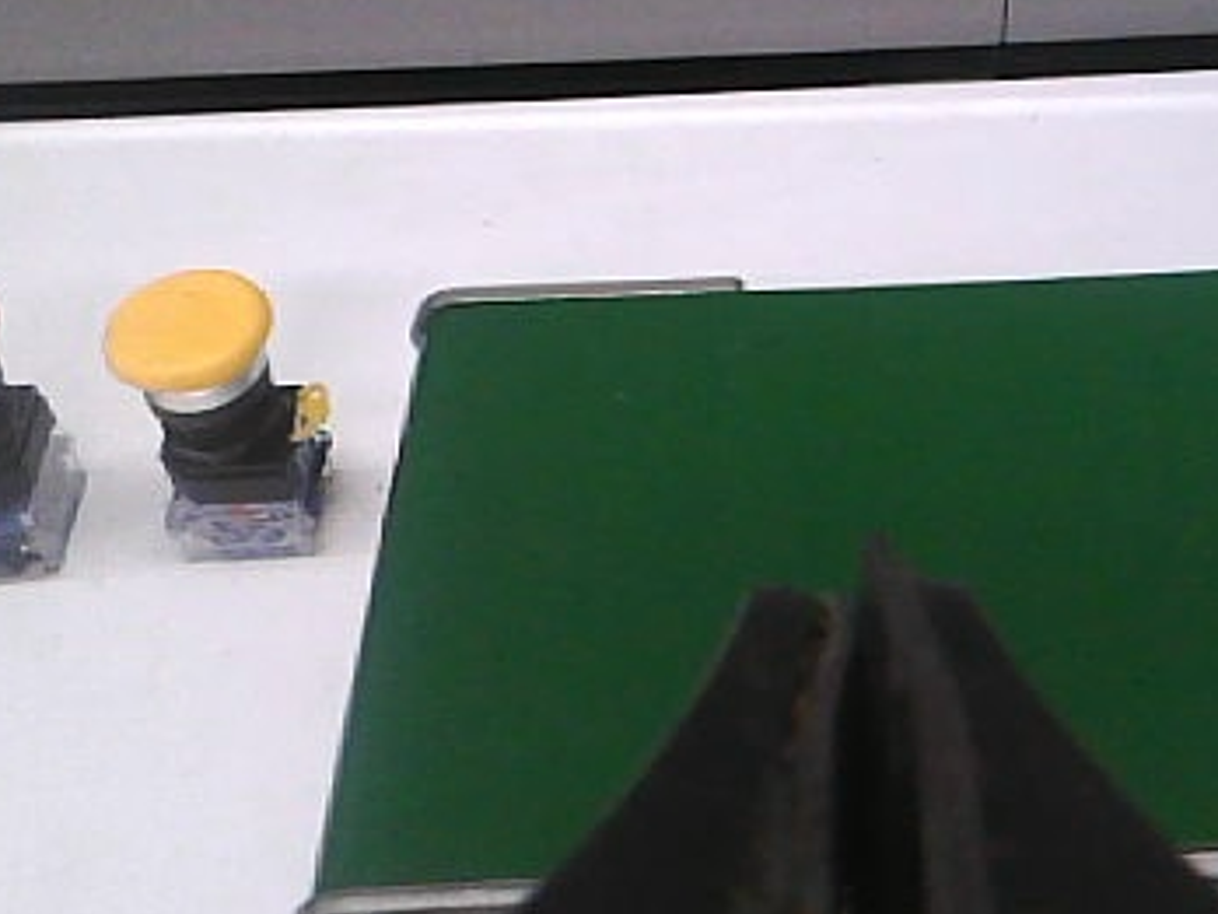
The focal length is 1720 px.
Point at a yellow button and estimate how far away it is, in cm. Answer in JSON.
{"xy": [190, 330], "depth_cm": 40.3}
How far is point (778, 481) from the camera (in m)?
0.38
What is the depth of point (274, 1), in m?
0.56
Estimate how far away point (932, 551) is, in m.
0.36
